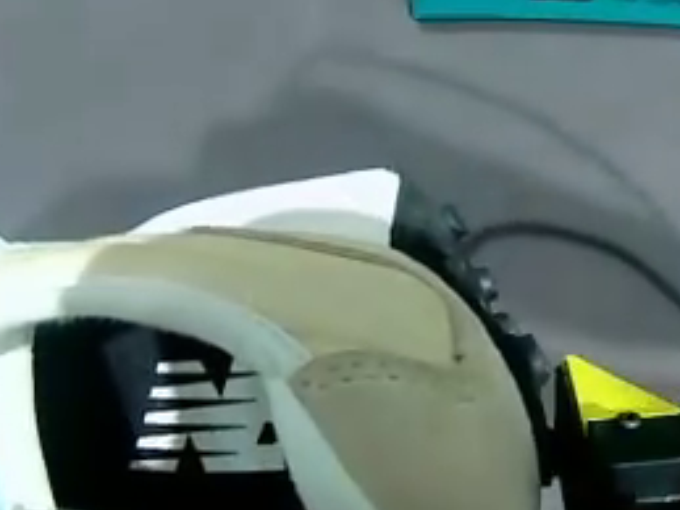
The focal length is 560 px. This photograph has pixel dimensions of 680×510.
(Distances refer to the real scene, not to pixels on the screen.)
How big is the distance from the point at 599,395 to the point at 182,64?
0.38 metres

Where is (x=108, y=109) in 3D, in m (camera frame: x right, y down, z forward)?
(-0.179, -0.097, 0.385)

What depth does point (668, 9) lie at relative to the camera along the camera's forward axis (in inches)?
14.52

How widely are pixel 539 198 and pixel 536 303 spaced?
0.08m

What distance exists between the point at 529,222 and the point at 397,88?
141mm

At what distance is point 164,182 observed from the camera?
1.268 feet

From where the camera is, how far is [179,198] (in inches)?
15.24

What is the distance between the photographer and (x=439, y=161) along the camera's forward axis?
0.40m

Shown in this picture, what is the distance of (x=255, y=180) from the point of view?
1.280ft

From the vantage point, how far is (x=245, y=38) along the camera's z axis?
1.288 ft

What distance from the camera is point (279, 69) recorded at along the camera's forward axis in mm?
394

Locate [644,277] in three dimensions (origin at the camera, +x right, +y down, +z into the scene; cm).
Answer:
(24.3, 2.4, 40.4)

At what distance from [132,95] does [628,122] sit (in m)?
0.40

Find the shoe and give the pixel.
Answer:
(190, 395)

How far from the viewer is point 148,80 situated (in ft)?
1.27
